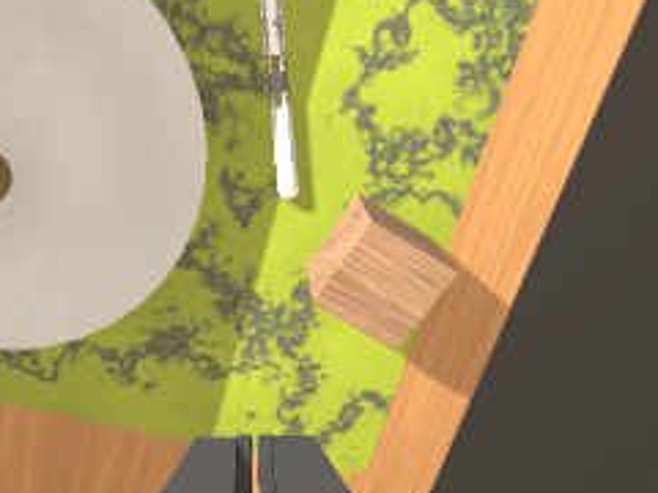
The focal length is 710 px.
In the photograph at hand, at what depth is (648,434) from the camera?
55.14 inches

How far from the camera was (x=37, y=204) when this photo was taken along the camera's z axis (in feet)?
1.125

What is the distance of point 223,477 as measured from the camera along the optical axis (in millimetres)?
77

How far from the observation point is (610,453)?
4.620 ft

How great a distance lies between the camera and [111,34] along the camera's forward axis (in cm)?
31.3

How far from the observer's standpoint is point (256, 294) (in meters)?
0.376

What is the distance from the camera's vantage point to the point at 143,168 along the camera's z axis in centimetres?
33.7

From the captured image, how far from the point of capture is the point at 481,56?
347 mm
